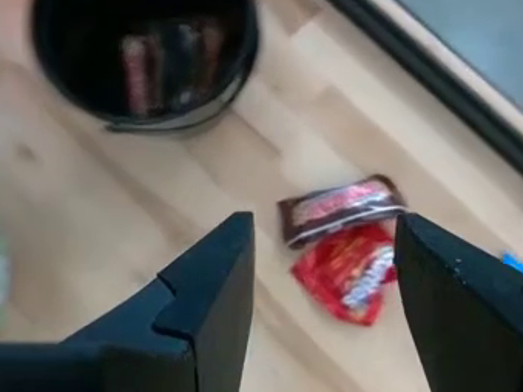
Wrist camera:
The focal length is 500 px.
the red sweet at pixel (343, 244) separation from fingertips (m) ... 0.29
